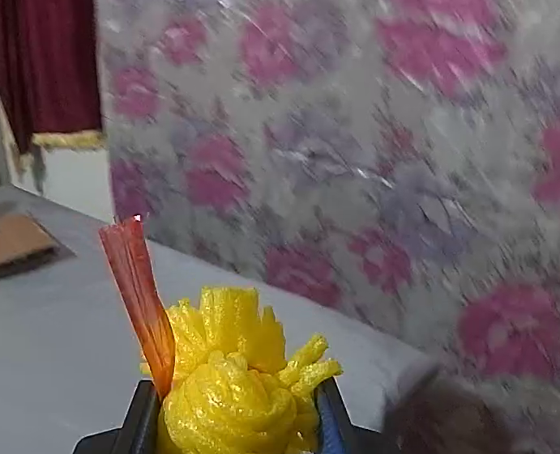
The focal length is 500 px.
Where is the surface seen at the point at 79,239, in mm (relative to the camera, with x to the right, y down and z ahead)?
(-226, 12, 535)

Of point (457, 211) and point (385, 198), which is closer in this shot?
point (457, 211)

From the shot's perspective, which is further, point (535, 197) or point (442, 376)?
point (442, 376)

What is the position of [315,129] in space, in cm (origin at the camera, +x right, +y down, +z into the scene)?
(3.9, -10.5, 52.7)

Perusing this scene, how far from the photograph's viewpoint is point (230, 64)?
0.586m

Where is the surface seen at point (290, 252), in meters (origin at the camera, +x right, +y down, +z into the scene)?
(0.013, 0.031, 0.603)

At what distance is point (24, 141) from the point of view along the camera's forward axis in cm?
111.9

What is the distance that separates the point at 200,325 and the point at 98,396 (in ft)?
0.686

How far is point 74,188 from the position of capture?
1.087 meters

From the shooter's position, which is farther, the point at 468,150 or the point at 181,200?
the point at 181,200

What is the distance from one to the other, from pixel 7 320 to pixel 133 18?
0.490 meters

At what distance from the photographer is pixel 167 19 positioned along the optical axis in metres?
0.632

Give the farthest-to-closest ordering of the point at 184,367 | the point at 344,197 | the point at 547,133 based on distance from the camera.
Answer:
the point at 344,197, the point at 547,133, the point at 184,367

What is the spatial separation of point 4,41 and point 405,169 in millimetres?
1035

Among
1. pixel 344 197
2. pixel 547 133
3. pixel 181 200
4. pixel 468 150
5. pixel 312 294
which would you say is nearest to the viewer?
pixel 547 133

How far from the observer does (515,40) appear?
351 mm

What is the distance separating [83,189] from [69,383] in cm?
84.0

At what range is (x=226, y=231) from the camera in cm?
67.4

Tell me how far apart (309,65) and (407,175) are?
153 millimetres

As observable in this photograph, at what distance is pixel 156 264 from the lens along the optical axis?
46.8 centimetres

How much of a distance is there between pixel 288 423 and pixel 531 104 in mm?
353

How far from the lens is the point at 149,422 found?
9.7 centimetres

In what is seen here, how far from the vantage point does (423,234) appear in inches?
18.57
